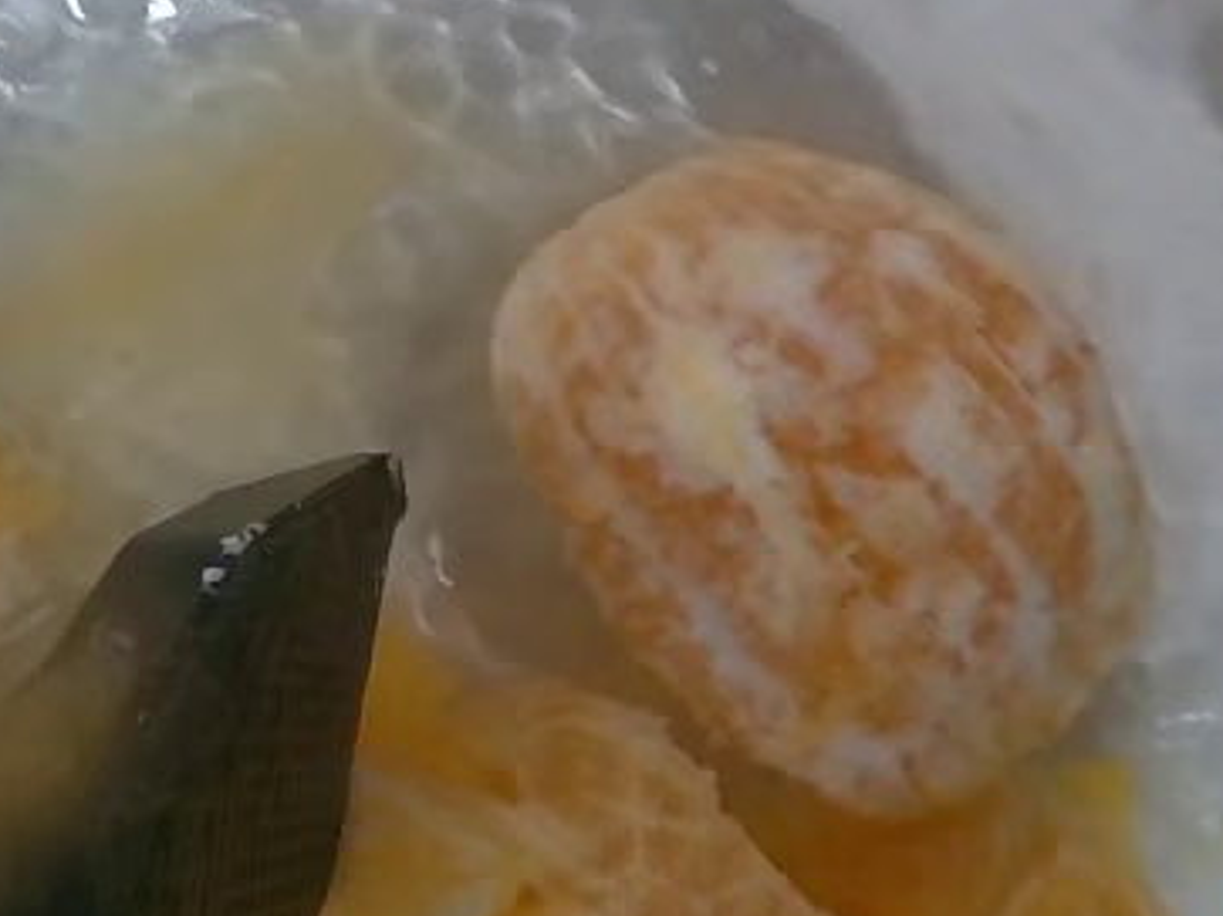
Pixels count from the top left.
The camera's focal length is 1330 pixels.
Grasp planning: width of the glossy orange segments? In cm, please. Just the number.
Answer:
4.4
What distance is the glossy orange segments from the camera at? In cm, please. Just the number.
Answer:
9.7
